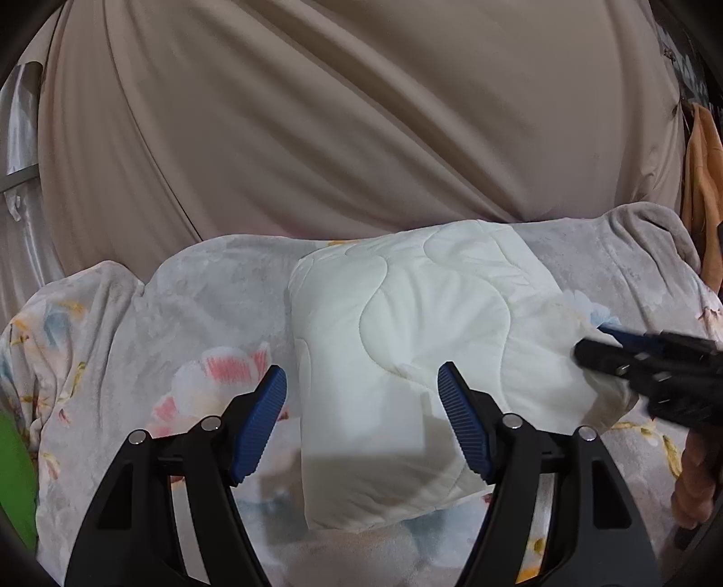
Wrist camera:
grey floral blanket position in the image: (181, 316)
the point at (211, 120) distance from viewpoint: 12.9 inches
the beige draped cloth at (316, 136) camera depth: 14.4 inches
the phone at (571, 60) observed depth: Not in this picture
